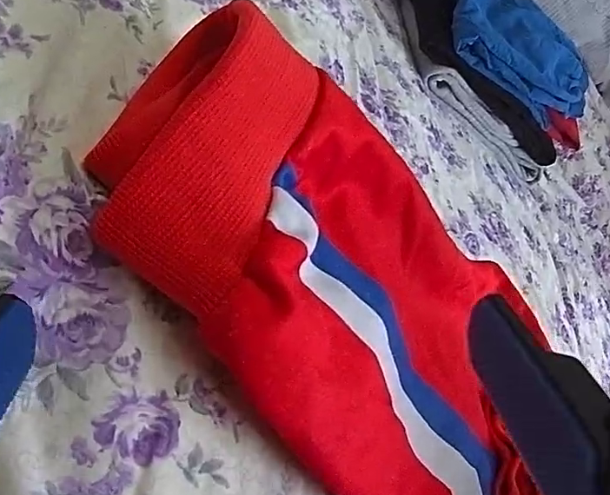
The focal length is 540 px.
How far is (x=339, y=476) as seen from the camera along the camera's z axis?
0.147m

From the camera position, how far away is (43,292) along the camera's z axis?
114 millimetres

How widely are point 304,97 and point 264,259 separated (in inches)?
2.39

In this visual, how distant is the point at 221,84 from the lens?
0.139m

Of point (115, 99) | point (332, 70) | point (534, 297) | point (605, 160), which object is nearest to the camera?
point (115, 99)

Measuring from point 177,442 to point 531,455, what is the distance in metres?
0.078

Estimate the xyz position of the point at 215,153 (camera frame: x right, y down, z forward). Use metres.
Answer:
(-0.023, -0.024, 0.134)

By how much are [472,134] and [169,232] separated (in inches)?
19.63

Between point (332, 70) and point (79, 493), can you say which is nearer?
point (79, 493)

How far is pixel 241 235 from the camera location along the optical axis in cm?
13.4

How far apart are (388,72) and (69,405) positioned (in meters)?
0.398

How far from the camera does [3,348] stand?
8.8cm

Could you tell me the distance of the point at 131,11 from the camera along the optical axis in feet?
0.651

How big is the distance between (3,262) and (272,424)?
0.077 meters

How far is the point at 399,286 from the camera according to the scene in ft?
0.744

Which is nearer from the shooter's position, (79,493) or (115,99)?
(79,493)

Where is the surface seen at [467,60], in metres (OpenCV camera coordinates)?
(0.172, -0.186, 0.509)

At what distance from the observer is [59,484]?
9.5 cm

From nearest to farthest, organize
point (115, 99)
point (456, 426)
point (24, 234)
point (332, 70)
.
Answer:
point (24, 234) < point (115, 99) < point (456, 426) < point (332, 70)

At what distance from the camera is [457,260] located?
26.0 cm

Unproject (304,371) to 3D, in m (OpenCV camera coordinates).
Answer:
(0.000, 0.032, 0.137)

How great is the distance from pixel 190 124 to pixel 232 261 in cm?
3.6
